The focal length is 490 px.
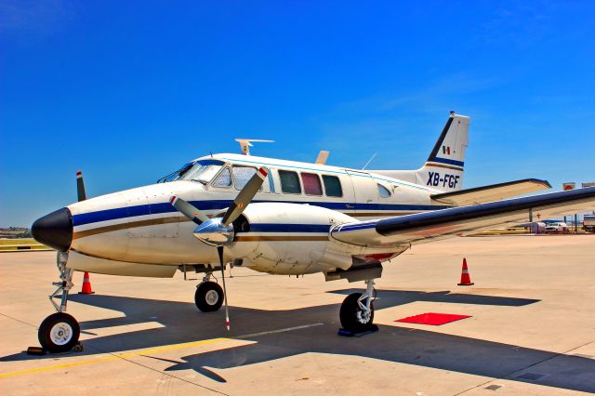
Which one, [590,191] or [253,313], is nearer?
[590,191]

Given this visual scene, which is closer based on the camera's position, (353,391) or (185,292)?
(353,391)

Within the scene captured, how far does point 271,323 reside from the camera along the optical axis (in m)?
10.2

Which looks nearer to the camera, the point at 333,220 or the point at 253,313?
the point at 333,220

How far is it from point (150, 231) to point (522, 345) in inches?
259

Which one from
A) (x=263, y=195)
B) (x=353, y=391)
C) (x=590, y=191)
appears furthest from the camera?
(x=263, y=195)

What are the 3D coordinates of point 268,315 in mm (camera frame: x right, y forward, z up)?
(-666, 11148, -2673)

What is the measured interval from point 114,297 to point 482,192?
1100 cm

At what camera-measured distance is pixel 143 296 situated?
595 inches

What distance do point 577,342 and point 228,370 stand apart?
215 inches

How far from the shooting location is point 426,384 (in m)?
5.96

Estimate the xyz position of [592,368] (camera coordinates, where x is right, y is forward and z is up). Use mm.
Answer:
(3810, 6332, -2202)

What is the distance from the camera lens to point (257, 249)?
8.12 meters

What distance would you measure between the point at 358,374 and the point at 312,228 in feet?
9.44

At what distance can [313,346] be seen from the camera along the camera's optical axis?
8.16 meters

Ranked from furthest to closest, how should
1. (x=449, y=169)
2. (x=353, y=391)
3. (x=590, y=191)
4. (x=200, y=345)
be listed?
1. (x=449, y=169)
2. (x=200, y=345)
3. (x=590, y=191)
4. (x=353, y=391)

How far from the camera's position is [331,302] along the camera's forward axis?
42.1ft

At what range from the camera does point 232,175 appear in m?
10.0

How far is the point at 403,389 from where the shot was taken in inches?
229

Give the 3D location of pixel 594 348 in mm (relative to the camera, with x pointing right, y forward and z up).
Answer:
(4461, 7367, -2255)

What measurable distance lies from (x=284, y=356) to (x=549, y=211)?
484cm

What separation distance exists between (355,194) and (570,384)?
6.36 metres

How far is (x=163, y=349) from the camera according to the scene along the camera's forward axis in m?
8.16
